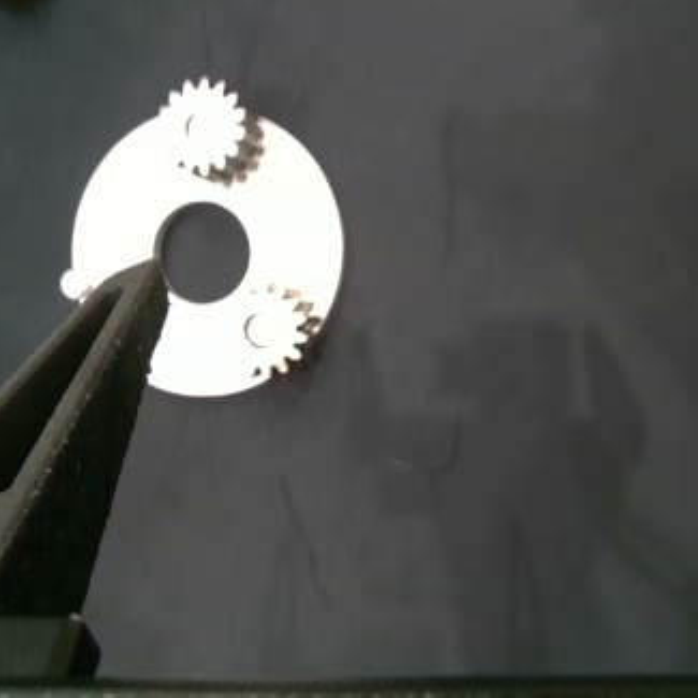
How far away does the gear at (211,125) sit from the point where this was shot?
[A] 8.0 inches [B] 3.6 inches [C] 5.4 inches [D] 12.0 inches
[D]
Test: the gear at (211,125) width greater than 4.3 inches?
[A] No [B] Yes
[A]
